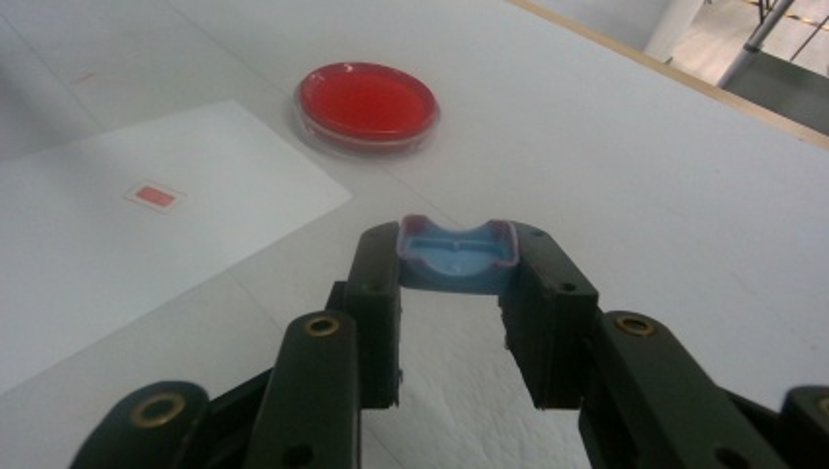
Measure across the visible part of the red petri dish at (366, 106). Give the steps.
Real size ≈ 7.5 cm
Opposite edges: (296, 107), (436, 107)
Size in pixels = 436 − 296 = 140 px
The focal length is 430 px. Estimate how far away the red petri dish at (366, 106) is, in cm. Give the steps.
Distance = focal length × real size ÷ size in pixels = 430 × 7.5 ÷ 140 = 23.0 cm
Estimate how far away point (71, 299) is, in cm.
14.1
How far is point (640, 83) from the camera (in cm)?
34.6
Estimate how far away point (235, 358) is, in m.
0.137
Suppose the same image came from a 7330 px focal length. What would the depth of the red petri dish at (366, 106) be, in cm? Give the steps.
Distance = focal length × real size ÷ size in pixels = 7330 × 7.5 ÷ 140 = 392.7 cm
